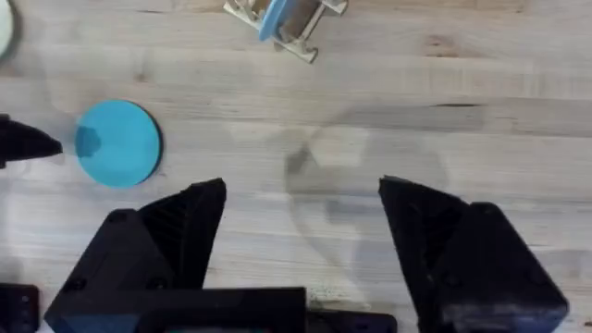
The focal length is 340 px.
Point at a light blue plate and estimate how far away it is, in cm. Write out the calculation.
Location: (117, 134)
Edges: (118, 101), (118, 187)
Span in the image = 187 - 101 = 86 px
Actual span: about 11.3 cm
Distance from the camera = focal length * actual span / span in the image = 340 * 11.3 / 86 = 44.7 cm
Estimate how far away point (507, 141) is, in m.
0.418
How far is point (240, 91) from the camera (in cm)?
43.5
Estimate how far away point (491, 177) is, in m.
0.423
